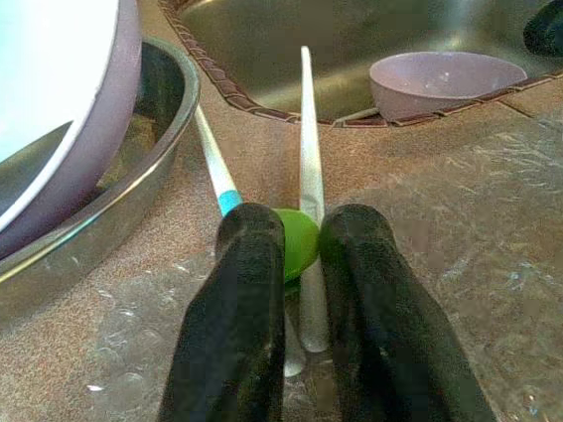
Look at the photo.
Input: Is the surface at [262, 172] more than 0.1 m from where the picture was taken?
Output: yes
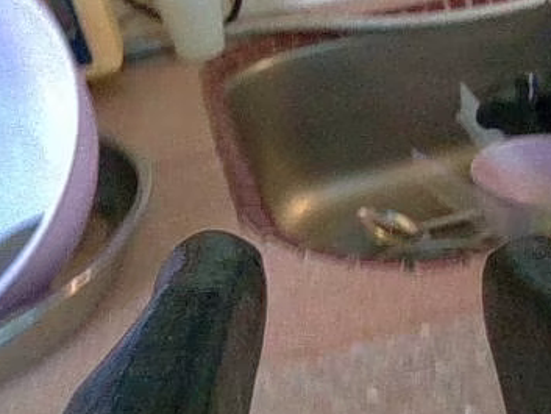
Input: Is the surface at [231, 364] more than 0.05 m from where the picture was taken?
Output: yes
